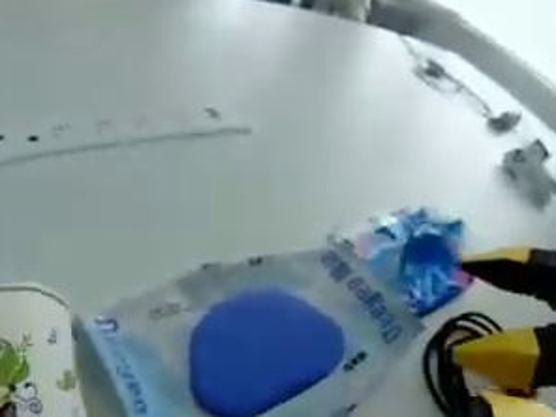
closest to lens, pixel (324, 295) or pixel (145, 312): Pixel (145, 312)
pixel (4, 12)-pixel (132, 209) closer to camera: Pixel (132, 209)
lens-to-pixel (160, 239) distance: 28 centimetres
